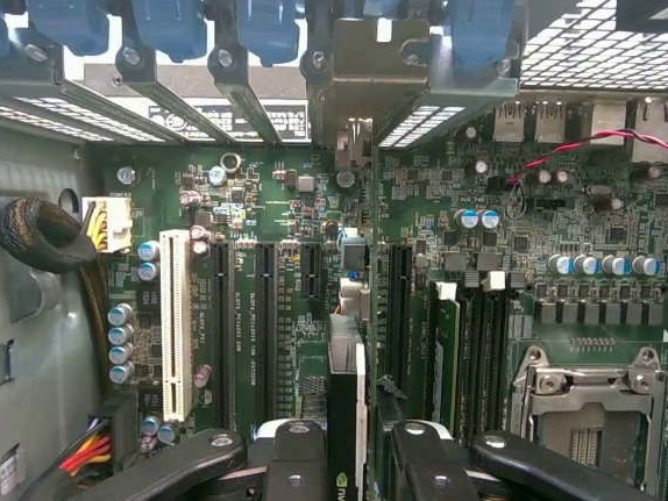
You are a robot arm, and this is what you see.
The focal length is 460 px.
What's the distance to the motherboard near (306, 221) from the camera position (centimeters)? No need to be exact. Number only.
21
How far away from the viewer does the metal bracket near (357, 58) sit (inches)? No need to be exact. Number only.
4
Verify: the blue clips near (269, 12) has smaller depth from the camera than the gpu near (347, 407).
yes
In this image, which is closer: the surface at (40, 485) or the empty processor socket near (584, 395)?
surface at (40, 485)
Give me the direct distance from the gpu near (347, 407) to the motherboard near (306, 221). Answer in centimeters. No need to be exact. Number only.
10
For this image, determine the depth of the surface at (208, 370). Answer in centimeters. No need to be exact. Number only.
21
